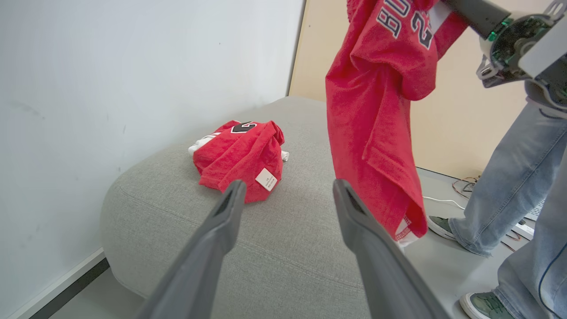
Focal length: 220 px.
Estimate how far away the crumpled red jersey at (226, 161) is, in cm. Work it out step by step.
Physical span ≈ 15.4 cm
Endpoints: (193, 161), (282, 162)
Apparent span = √((282 - 193)² + (162 - 161)²) = 89 px
Depth = focal length × physical span / apparent span = 220 × 15.4 / 89 = 38.1 cm
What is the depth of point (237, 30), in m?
0.775
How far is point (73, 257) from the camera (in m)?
0.460
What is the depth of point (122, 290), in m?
0.517
